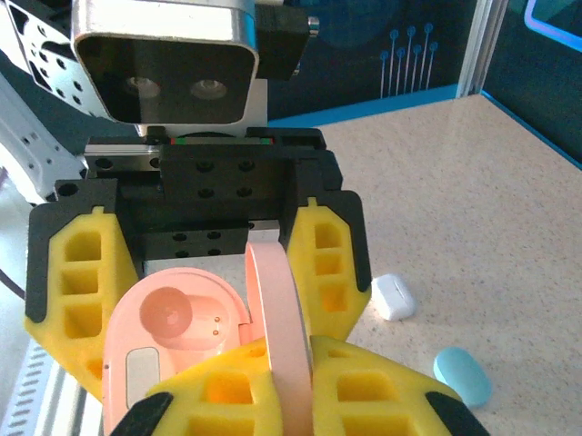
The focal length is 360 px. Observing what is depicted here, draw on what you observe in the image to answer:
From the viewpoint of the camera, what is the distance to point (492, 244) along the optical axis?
489 millimetres

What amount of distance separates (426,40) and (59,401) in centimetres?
87.5

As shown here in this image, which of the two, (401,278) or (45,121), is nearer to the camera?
(401,278)

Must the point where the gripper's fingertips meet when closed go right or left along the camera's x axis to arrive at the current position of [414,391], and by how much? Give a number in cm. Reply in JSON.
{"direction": "right", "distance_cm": 2.0}

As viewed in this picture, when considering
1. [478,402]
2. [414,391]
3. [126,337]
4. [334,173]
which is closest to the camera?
[414,391]

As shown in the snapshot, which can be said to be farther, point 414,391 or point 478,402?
point 478,402

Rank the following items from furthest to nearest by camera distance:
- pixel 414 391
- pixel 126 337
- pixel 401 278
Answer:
pixel 401 278 > pixel 126 337 > pixel 414 391

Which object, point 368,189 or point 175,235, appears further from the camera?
point 368,189

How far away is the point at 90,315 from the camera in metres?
0.110

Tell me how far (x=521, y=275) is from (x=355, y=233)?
1.384 ft

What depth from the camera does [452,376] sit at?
0.352 meters

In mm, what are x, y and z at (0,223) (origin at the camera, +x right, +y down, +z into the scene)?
(-525, 4, 634)

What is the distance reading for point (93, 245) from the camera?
4.70 inches

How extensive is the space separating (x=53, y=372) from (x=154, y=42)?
1.571 feet

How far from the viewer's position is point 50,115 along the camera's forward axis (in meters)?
0.684

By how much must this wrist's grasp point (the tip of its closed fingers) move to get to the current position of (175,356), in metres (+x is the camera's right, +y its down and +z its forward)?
(-0.034, 0.003, 0.005)

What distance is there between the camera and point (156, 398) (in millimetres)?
61

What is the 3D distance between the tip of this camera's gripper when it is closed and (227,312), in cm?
2.5

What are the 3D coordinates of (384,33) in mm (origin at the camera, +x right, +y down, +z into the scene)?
(186, -383, 717)

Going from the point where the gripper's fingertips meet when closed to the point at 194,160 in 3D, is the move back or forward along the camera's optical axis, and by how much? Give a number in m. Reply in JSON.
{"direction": "forward", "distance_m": 0.037}

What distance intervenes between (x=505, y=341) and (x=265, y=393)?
0.426m

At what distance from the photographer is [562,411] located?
0.343m

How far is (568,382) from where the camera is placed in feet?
1.183

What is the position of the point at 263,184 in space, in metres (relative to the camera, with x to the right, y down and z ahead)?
(-0.012, -0.015, 0.147)

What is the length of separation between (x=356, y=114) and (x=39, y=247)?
0.742m

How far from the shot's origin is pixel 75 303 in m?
0.107

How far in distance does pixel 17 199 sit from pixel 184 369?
30.48 inches
